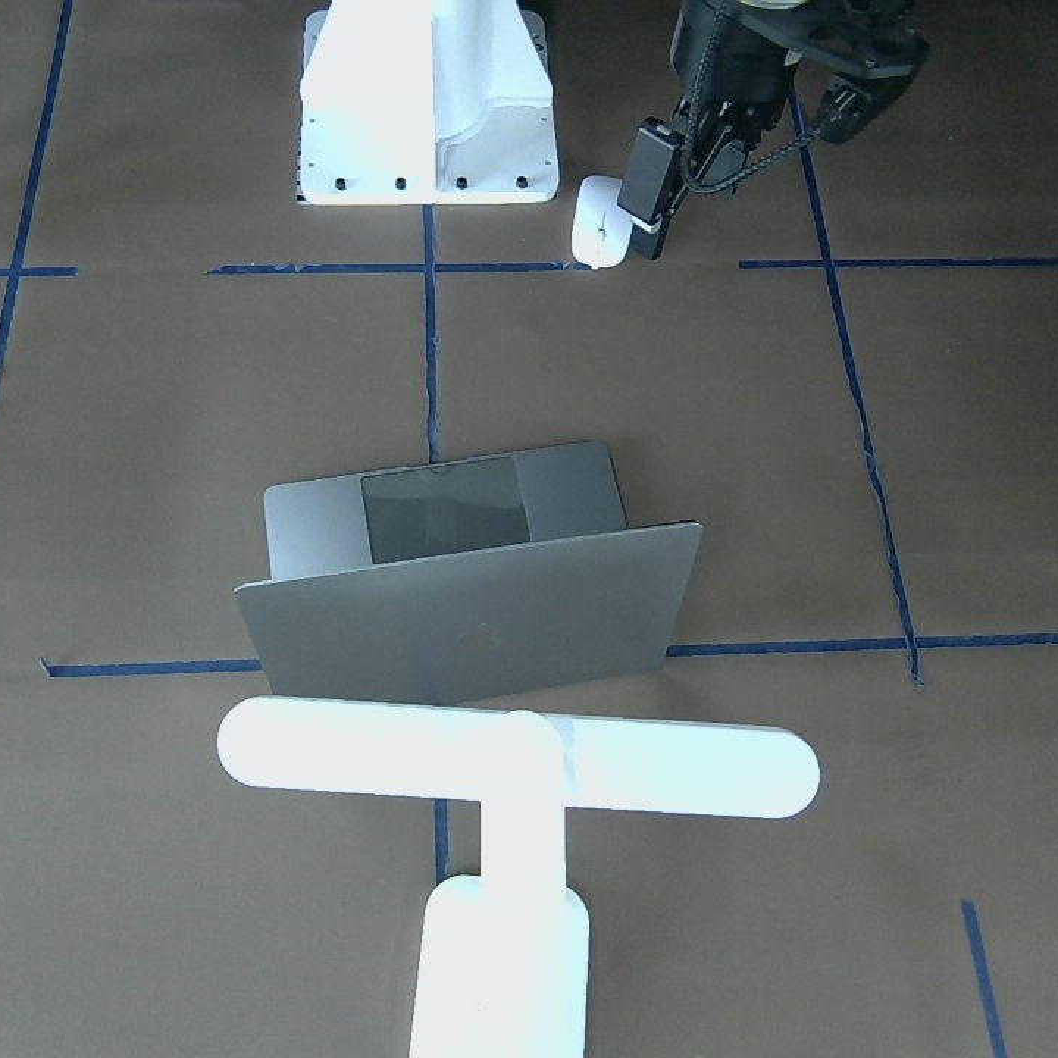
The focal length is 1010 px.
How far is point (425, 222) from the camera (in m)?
1.02
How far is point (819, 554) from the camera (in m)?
0.89
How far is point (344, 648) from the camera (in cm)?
70.2
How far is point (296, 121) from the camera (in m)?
1.06
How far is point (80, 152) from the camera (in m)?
1.03
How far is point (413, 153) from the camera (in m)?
1.03
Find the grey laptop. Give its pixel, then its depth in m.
(503, 576), 0.665 m
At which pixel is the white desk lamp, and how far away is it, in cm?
(503, 958), 42.2 cm
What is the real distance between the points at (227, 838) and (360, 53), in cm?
74.1
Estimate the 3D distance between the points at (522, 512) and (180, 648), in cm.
30.8
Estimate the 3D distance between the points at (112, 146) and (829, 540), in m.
0.81
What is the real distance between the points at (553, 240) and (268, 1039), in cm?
75.1
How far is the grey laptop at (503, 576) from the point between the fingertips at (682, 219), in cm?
27.5
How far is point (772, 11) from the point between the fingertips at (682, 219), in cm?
17.1
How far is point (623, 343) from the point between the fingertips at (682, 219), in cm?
27.8
